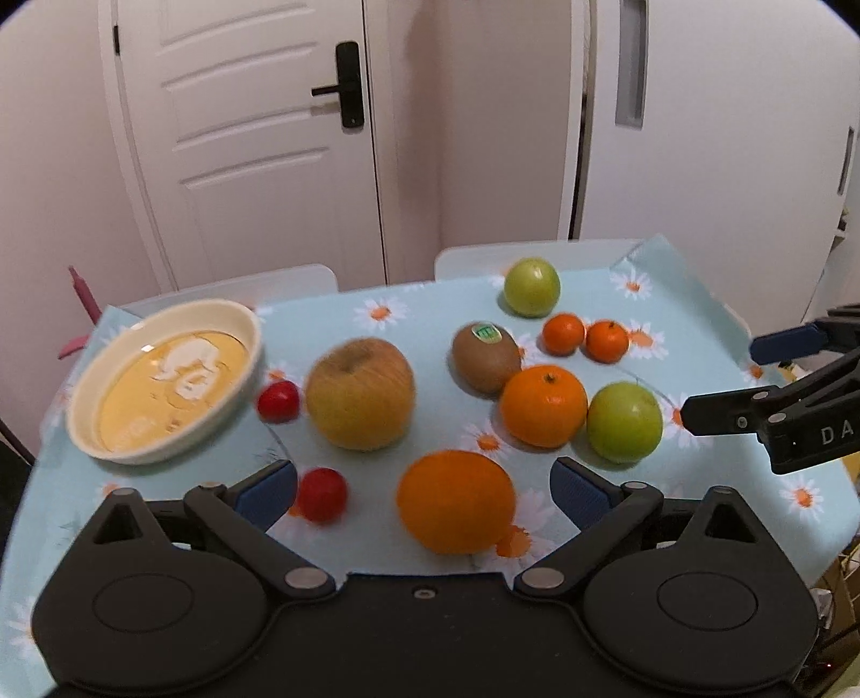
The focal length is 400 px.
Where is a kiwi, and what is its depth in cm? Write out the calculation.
Pixel: (485, 355)
Opposite edges: (463, 379), (506, 331)
Apparent size = sqrt((506 - 463)^2 + (379 - 331)^2) = 64 px
Real size ≈ 4.9 cm
Distance from the camera = focal length * real size / apparent size = 400 * 4.9 / 64 = 30.6 cm
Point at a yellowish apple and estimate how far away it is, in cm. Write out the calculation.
Pixel: (359, 391)
Opposite edges: (312, 421), (411, 371)
Apparent size = sqrt((411 - 312)^2 + (421 - 371)^2) = 111 px
Real size ≈ 6.7 cm
Distance from the camera = focal length * real size / apparent size = 400 * 6.7 / 111 = 24.1 cm
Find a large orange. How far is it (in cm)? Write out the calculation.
Pixel: (455, 497)
Opposite edges: (396, 502), (515, 502)
Apparent size = 515 - 396 = 119 px
Real size ≈ 5.9 cm
Distance from the camera = focal length * real size / apparent size = 400 * 5.9 / 119 = 19.8 cm
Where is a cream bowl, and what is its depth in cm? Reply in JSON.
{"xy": [231, 318], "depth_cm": 35.0}
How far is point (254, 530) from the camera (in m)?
0.074
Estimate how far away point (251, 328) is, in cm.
32.5
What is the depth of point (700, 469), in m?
0.231
